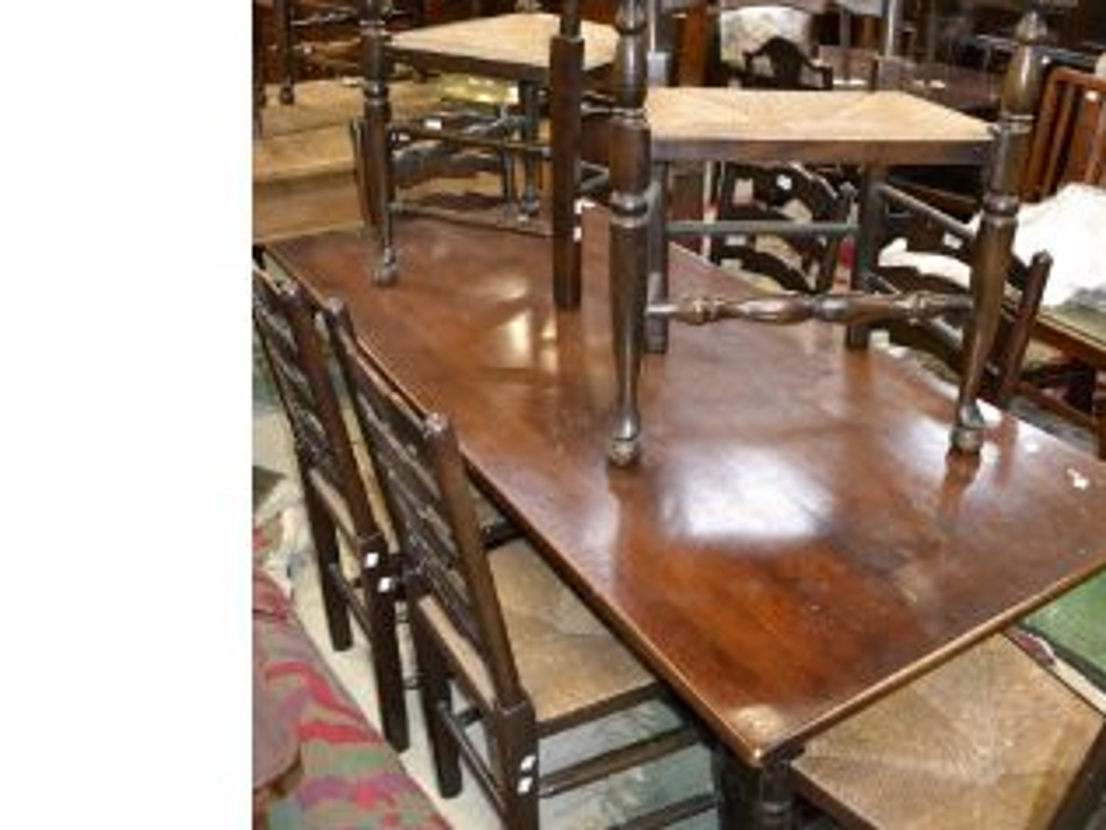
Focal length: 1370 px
the chair upholstered cushion near (810, 127) max extent:
0.46 m.
camera-to-chair upholstered cushion near (810, 127) distance:
1.86 m.
